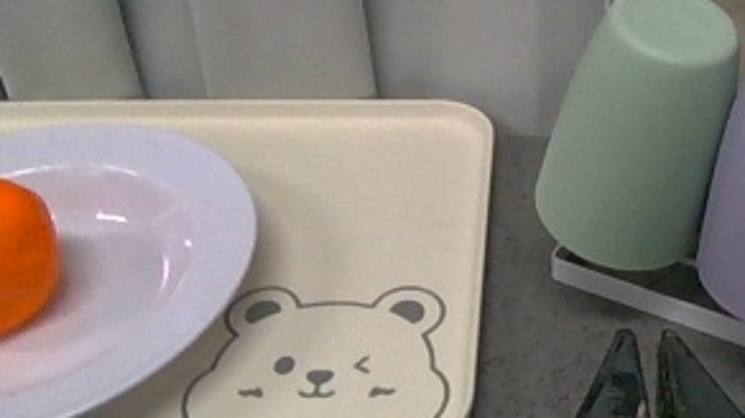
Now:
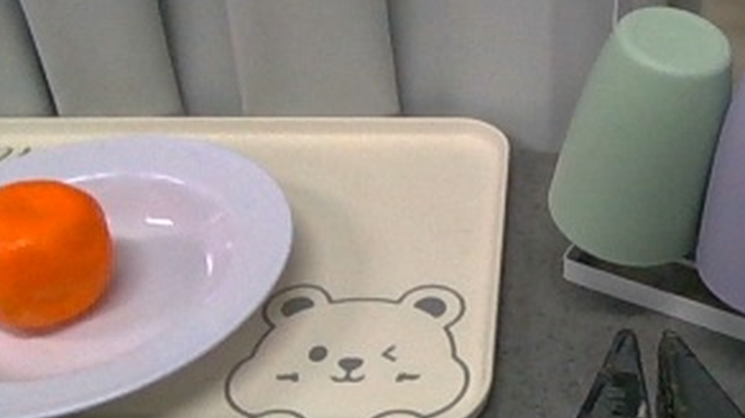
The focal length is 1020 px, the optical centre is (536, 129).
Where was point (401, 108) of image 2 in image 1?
[377, 88]
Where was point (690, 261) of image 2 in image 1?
[690, 261]
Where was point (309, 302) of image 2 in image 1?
[276, 306]
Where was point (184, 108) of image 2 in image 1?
[144, 89]
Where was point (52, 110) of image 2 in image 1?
[1, 93]
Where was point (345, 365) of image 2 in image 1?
[314, 379]
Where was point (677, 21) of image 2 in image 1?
[677, 3]
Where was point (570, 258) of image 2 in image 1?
[558, 257]
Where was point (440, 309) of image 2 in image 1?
[418, 314]
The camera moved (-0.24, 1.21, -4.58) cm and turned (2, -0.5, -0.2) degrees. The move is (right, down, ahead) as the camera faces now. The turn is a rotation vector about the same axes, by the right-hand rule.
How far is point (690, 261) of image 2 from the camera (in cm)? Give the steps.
Same point in image 1: (690, 261)
Lens distortion: small
Corrected for the turn = (690, 261) rotated by (-2, 0.5, 0.2) degrees = (699, 298)
Disparity in y = 298 - 261 = 37 px
Pixels from centre = 298 - 129 = 169 px
Depth = (focal length × move down - pixels from centre × move ahead) / disparity = (1020 × 1.21 - 169 × (-4.58)) / 37 = (1234.2 - (-774.02)) / 37 = 2008.22 / 37 = 54.3 cm
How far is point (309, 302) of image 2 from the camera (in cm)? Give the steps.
Same point in image 1: (276, 306)
Lens distortion: small
Corrected for the turn = (276, 306) rotated by (-2, 0.5, 0.2) degrees = (283, 342)
Disparity in y = 342 - 302 = 40 px
Pixels from centre = 342 - 129 = 213 px
Depth = (focal length × move down - pixels from centre × move ahead) / disparity = (1020 × 1.21 - 213 × (-4.58)) / 40 = (1234.2 - (-975.54)) / 40 = 2209.74 / 40 = 55.2 cm
